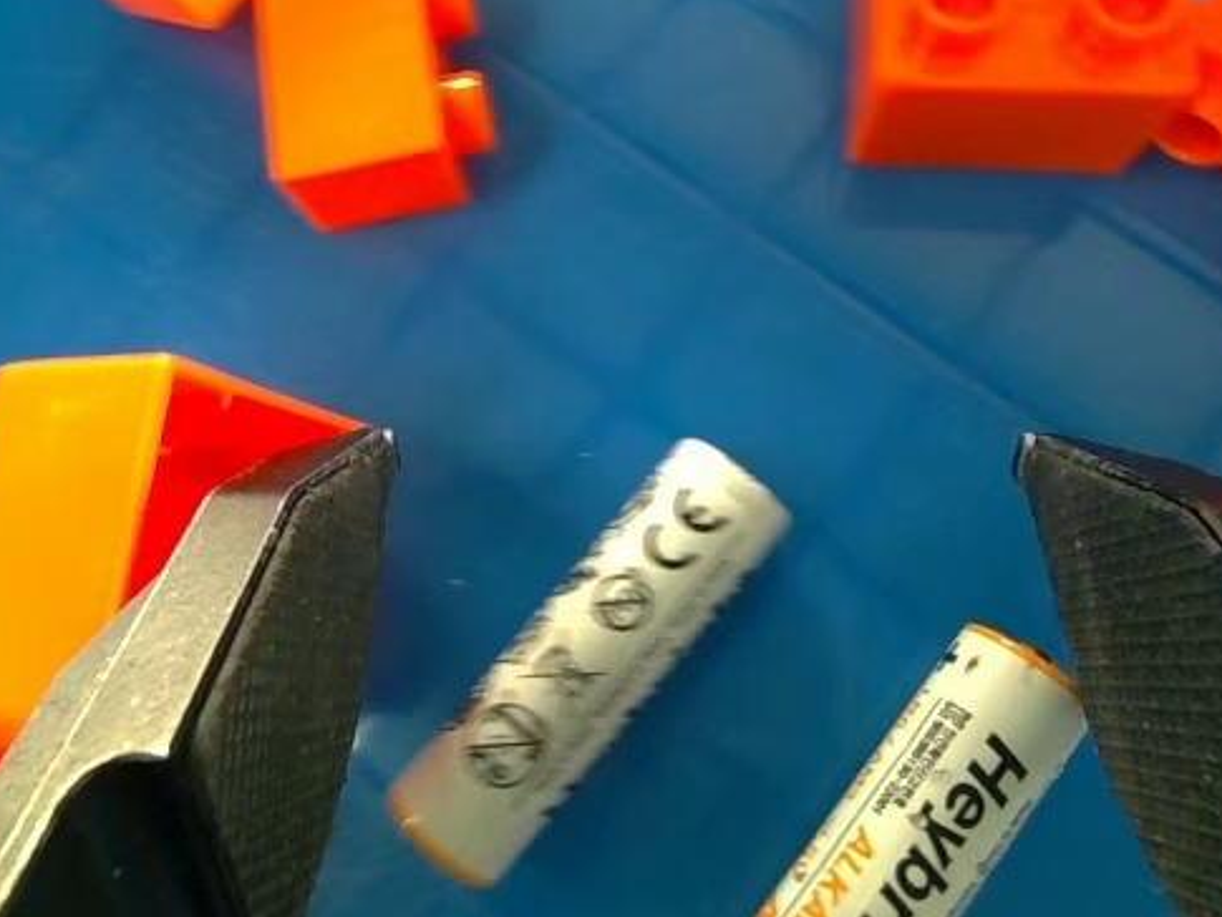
Taking max over x of the image's centre point and the orange brick near (369, 124), which would be picked, the object or the centre?
a) the object
b) the centre
b
If the orange brick near (369, 124) were nudged away from the picture's centre line, which way would it travel, right or left?
a) left
b) right
a
